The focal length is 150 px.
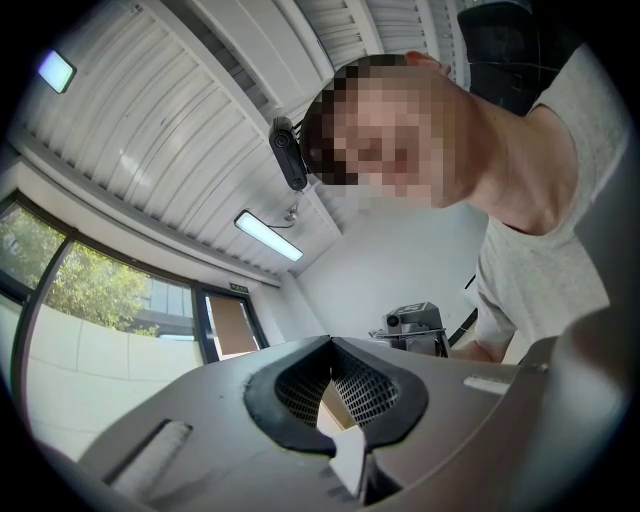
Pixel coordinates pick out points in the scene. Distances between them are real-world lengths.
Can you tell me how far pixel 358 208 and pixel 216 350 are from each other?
3.117 m

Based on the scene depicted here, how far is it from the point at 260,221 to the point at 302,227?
40.36 inches

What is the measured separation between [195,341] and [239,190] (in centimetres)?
173.0

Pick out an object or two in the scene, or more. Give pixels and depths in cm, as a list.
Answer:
- small doorway sign (238,289): 195.3 cm

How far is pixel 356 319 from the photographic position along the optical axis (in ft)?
7.482

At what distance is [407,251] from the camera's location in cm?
234.5

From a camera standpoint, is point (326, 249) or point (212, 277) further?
point (326, 249)

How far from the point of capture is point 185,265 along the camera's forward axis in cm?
144.7

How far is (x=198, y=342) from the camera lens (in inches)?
46.39

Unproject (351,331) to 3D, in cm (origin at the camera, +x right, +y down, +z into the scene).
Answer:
(48.2, 119.0, 223.7)

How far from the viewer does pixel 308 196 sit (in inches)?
79.59

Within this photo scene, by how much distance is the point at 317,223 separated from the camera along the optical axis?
8.603 ft

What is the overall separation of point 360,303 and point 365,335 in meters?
0.511

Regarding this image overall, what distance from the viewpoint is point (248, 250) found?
2.190 metres

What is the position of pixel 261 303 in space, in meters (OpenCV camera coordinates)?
(-0.947, 0.743, 2.254)

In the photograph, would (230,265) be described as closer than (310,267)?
Yes

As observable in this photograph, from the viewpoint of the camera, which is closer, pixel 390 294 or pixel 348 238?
pixel 390 294

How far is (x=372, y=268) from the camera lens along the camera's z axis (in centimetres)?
250.3
